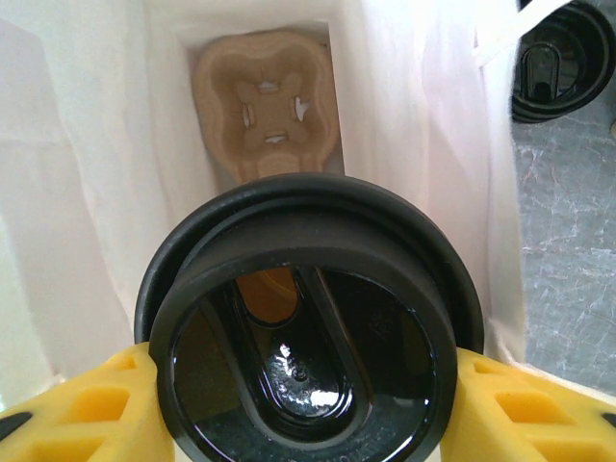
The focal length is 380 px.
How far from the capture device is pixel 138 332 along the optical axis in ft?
0.321

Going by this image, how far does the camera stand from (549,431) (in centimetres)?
6.1

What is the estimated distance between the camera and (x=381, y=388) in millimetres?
86

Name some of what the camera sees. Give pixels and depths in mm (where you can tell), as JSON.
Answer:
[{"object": "glossy black lid", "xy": [308, 318], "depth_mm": 88}, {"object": "tray", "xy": [264, 116]}]

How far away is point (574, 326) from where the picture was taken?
0.377 meters

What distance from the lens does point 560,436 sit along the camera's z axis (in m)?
0.058

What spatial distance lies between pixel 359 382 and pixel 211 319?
0.036m

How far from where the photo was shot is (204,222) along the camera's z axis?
0.093 meters

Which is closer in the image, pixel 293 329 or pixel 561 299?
pixel 293 329

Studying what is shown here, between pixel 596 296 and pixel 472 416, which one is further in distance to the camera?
pixel 596 296

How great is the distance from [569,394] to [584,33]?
1.066 ft

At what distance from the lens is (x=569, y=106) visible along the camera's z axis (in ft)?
0.933

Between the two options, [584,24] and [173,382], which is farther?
[584,24]

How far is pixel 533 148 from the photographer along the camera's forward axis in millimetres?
342

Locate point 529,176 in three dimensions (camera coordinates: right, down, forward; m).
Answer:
(0.203, -0.048, 0.347)

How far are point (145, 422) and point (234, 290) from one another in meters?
0.031

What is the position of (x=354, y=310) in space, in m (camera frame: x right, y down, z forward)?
(0.009, 0.018, 0.083)

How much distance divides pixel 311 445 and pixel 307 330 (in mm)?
27
